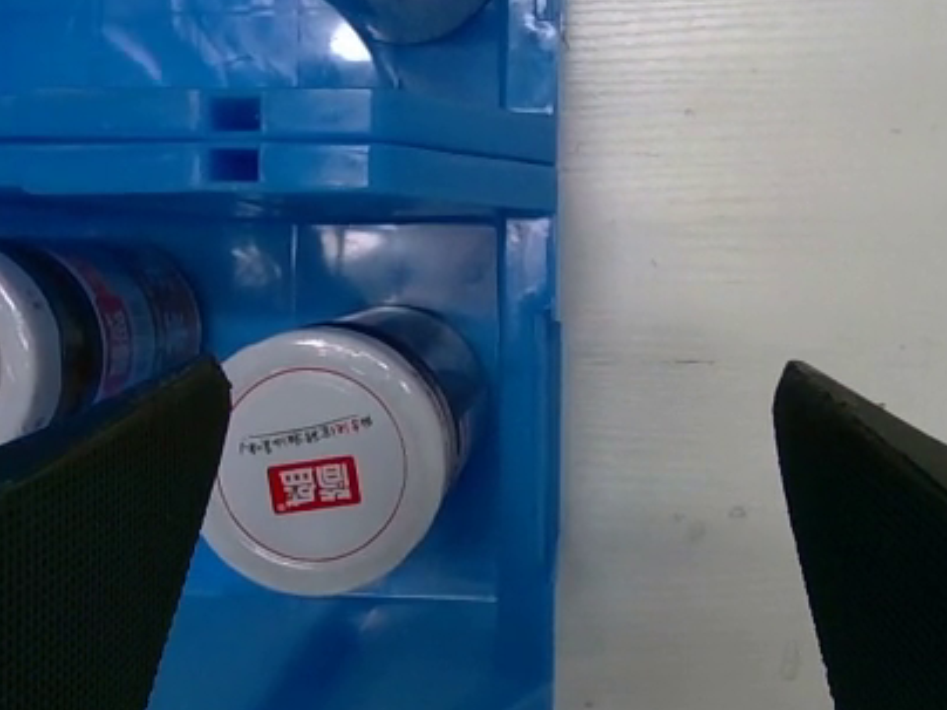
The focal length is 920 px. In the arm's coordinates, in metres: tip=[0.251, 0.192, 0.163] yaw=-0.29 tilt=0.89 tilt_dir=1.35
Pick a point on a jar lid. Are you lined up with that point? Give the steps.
Jar lid: at (341, 448)
Going straight down, the gripper lands at: (545, 341)
Gap right in the image ≈ -0.042 m
Gap up in the image ≈ -0.021 m
Image right, in the arm's axes = (cos(yaw), sin(yaw)) = (cos(-0.29), sin(-0.29)) = (0.958, -0.286)
Image up, in the arm's axes = (-sin(yaw), cos(yaw)) = (0.286, 0.958)
Move = gap right × image right + gap up × image up = -0.042 × (0.958, -0.286) + (-0.021) × (0.286, 0.958) = (-0.046, -0.008) m
New position = tip + move = (0.251, 0.192) + (-0.046, -0.008) = (0.205, 0.184) m
Distance to move = √((-0.046)² + (-0.008)²) = 0.047 m
Lined up (within 0.02 m)? 0.047 ≥ 0.02, so no
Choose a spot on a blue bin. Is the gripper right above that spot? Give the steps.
Blue bin: at (29, 50)
Going straight down, the gripper lands at: (545, 341)
Gap right in the image ≈ -0.179 m
Gap up in the image ≈ 0.093 m
Image right, in the arm's axes = (cos(yaw), sin(yaw)) = (cos(-0.29), sin(-0.29)) = (0.958, -0.286)
Image up, in the arm's axes = (-sin(yaw), cos(yaw)) = (0.286, 0.958)
Move = gap right × image right + gap up × image up = -0.179 × (0.958, -0.286) + 0.093 × (0.286, 0.958) = (-0.145, 0.140) m
New position = tip + move = (0.251, 0.192) + (-0.145, 0.140) = (0.106, 0.332) m
Distance to move = √((-0.145)² + 0.140²) = 0.202 m
Lined up (within 0.02 m)? 0.202 ≥ 0.02, so no
